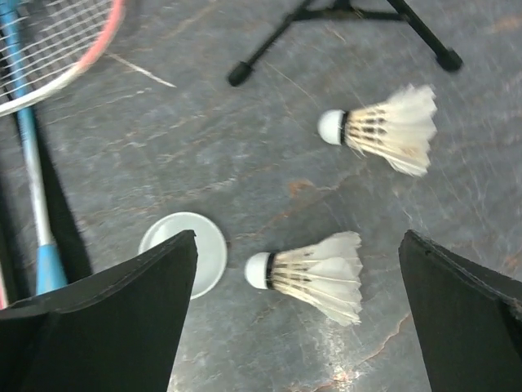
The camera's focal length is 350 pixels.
fingertips to the white shuttlecock at (311, 273) along approach axis	2.7 cm
the white round lid at (213, 269) horizontal side vs hand	Left
depth to the white round lid at (213, 269)	26.9 cm
hand lateral shift for the white shuttlecock at (311, 273)	Right 0.8 cm
